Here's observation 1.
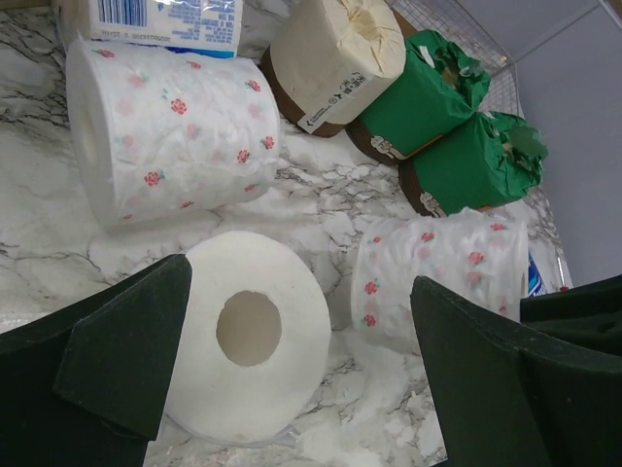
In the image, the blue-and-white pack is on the left.
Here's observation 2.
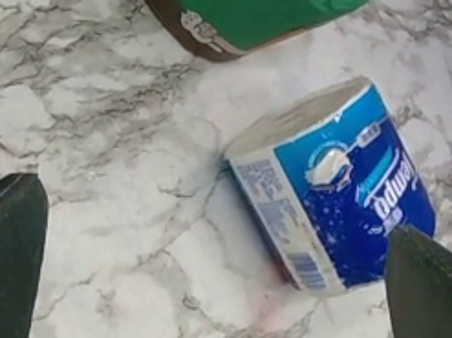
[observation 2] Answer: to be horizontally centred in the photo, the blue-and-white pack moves left.
